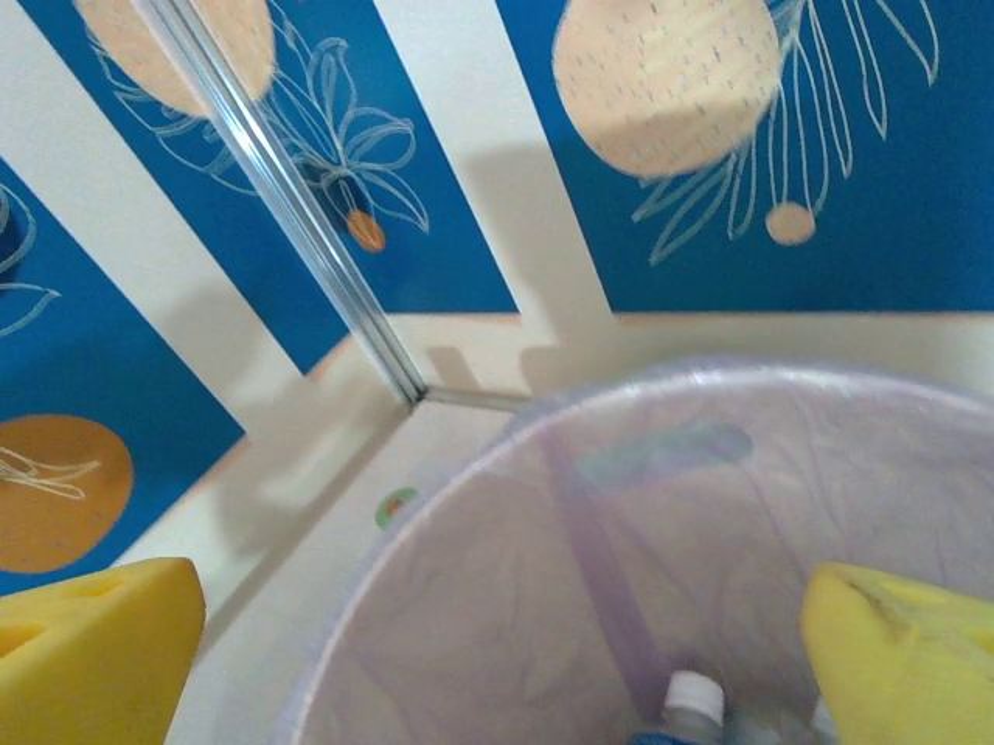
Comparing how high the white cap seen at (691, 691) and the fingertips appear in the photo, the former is lower.
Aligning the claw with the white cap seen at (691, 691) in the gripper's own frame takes 10.9 cm right and 24.2 cm down.
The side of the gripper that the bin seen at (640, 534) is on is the right.
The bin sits 28.9 cm from the camera.
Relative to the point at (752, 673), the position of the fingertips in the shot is higher.
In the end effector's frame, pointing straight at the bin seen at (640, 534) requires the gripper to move down.
